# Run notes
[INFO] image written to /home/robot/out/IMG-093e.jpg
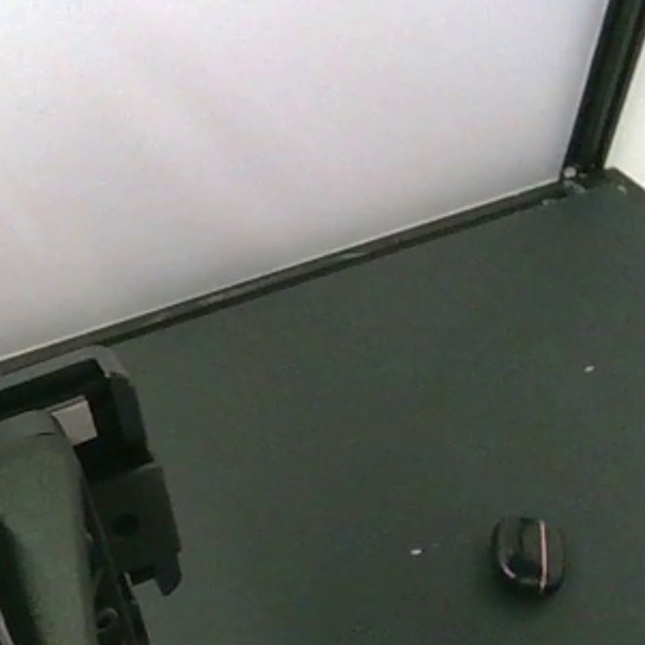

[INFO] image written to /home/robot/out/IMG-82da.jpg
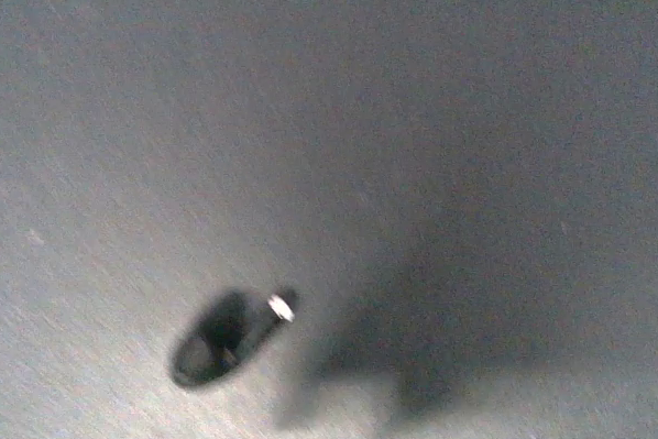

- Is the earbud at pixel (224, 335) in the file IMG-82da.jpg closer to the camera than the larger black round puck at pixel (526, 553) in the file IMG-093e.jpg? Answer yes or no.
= Yes
